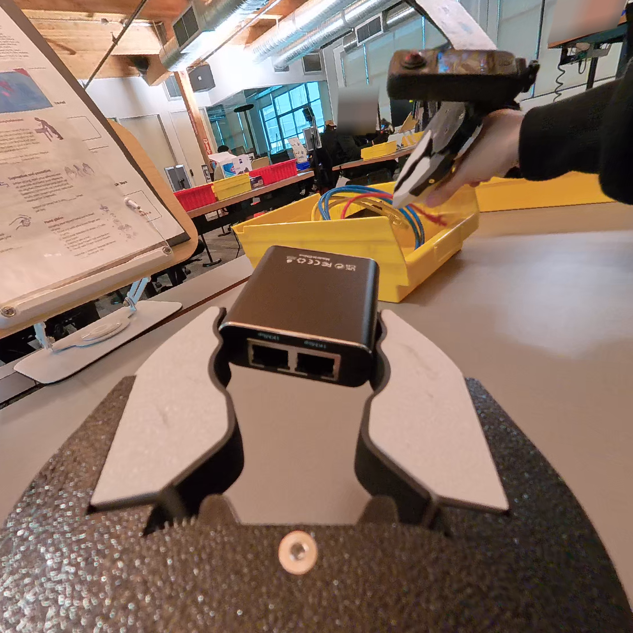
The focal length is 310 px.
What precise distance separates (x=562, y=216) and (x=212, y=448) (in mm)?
633

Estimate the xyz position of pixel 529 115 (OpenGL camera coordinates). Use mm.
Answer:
(204, 193, -332)

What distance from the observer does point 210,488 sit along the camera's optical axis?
65mm

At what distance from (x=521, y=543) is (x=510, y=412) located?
0.181 m

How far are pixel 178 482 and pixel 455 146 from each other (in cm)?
39.8

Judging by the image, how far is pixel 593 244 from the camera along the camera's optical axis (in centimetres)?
40.7

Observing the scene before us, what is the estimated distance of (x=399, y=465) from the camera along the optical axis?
6.5cm

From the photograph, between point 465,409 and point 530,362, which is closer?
point 465,409

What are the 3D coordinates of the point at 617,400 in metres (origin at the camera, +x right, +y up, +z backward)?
(0.184, -0.053, -0.201)

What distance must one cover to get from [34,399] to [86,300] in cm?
13.3

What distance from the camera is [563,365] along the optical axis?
23.7 centimetres

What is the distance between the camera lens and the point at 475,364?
256mm

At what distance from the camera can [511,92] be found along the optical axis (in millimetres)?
317

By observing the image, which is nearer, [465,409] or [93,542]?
[93,542]

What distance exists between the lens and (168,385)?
0.082 m

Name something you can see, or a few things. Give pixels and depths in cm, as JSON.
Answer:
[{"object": "small black two-port metal switch", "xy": [301, 313], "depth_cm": 10.7}]

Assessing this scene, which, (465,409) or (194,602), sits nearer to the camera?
(194,602)

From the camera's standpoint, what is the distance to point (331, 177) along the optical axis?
3.994m
